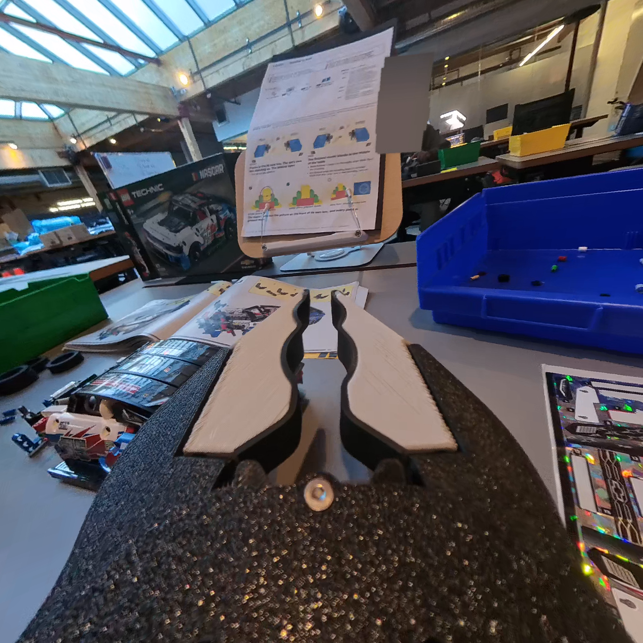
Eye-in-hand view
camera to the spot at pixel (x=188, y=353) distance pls 23.5 cm
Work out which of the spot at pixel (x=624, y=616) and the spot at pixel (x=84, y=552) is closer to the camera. the spot at pixel (x=84, y=552)
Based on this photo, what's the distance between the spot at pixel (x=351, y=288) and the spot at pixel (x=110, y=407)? 34.3 cm
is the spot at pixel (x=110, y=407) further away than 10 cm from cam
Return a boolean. true
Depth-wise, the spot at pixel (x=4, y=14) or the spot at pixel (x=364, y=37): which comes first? the spot at pixel (x=364, y=37)
